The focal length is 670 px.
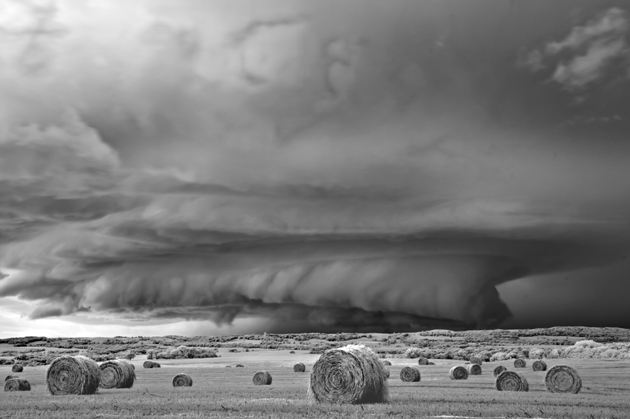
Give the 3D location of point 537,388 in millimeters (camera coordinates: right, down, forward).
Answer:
(11066, 8932, 33631)

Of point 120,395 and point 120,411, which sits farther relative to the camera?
point 120,395

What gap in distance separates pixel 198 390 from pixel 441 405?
12097mm

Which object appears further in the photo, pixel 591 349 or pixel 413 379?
pixel 591 349

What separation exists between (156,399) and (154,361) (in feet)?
146

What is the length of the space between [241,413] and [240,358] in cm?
5775

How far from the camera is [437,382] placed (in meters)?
37.0

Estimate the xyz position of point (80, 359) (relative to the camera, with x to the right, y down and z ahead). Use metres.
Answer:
(-10.95, 7.02, 31.14)

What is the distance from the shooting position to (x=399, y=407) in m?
22.7

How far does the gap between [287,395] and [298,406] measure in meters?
4.87

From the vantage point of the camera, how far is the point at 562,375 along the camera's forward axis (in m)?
31.9

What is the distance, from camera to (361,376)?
1002 inches

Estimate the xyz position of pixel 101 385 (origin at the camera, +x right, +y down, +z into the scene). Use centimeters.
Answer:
(-1103, 910, 3446)

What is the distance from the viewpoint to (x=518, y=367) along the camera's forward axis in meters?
53.0

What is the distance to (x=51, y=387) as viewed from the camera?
30.2 metres

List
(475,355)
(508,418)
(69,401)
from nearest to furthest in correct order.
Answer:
(508,418) → (69,401) → (475,355)

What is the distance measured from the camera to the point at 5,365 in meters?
70.1

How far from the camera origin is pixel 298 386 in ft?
112

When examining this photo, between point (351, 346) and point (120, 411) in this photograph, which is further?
point (351, 346)

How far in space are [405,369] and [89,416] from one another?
73.6 feet

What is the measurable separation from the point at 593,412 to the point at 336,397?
8932 millimetres

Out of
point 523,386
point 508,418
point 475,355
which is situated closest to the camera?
point 508,418

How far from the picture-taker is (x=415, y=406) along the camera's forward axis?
22.6m
